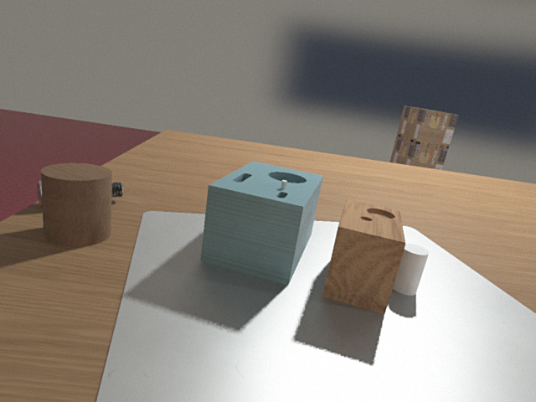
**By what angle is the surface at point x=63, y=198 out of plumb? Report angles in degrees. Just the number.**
0

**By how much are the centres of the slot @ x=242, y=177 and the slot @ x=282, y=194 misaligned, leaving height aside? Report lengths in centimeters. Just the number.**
5.5

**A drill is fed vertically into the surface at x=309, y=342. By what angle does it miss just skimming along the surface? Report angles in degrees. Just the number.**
90

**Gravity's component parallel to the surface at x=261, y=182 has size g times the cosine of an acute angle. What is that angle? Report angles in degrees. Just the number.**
90

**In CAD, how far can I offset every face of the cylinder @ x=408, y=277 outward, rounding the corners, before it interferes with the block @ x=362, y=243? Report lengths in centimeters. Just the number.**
0.6

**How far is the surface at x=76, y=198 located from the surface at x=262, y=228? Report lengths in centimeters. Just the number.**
16.7

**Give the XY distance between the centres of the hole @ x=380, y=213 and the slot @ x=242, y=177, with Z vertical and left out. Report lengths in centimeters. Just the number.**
13.8

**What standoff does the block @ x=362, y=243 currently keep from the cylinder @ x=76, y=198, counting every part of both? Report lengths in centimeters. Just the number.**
21.5

